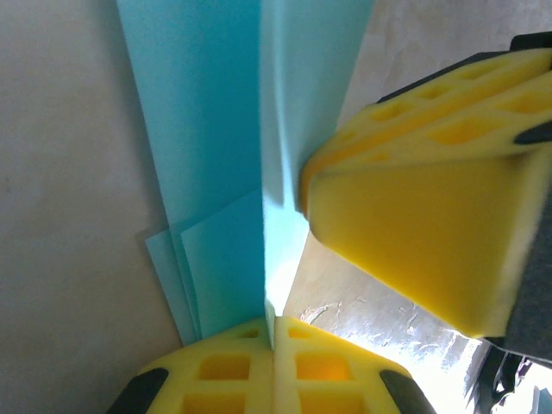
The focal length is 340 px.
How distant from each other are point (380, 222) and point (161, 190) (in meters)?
0.044

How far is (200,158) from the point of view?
7.4 centimetres

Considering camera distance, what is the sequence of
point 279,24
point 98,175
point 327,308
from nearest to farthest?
point 98,175 < point 279,24 < point 327,308

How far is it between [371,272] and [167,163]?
0.047 metres

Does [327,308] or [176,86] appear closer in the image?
[176,86]

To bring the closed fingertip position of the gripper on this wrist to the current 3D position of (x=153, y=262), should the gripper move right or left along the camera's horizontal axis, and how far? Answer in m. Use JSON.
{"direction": "left", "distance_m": 0.025}

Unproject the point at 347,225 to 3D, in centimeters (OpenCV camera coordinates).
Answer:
(1.6, 0.3, 6.9)

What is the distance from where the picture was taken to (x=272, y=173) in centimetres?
8.4

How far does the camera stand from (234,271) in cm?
8.4

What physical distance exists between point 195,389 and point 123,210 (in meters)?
0.035

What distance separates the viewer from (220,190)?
7.8 centimetres

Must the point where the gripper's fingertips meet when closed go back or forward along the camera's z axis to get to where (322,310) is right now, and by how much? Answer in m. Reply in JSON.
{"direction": "forward", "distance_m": 0.020}

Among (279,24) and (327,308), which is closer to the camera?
(279,24)

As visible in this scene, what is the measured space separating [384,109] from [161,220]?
0.215 ft

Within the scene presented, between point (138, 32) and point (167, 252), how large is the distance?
0.140ft

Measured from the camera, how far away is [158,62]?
0.211ft

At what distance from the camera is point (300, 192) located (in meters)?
0.085

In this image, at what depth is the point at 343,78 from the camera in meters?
0.102

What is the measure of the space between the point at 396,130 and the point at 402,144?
12mm

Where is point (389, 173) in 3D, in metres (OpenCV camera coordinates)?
(0.021, -0.006, 0.060)

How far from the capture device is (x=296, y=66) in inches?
3.43

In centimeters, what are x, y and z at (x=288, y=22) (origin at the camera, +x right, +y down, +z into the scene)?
(0.4, -4.6, 8.3)

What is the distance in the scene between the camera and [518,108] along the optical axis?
6.3 centimetres

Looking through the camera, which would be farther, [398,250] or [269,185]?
[269,185]

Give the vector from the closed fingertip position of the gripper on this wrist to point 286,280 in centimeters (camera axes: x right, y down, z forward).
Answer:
(0.4, -1.4, 0.5)

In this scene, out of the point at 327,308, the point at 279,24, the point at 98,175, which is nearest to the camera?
the point at 98,175

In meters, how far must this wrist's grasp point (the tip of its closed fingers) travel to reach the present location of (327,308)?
0.029
